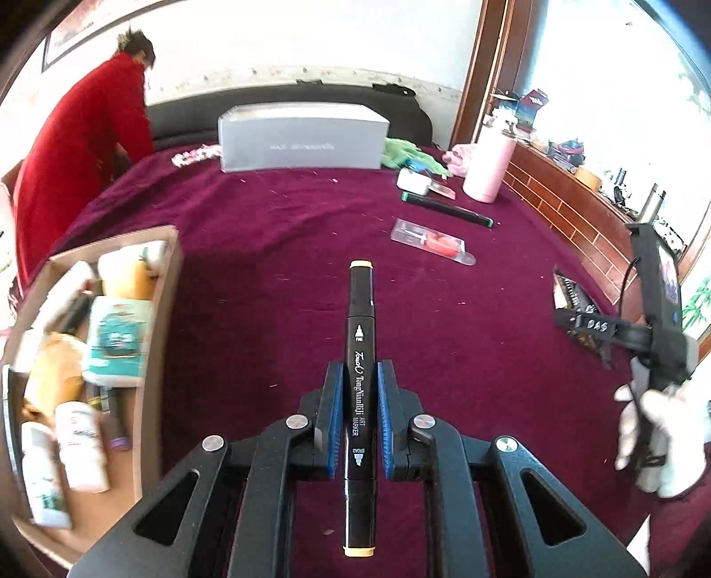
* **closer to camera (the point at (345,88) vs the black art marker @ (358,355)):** The black art marker @ (358,355)
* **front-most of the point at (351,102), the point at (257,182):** The point at (257,182)
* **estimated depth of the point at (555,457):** 150 millimetres
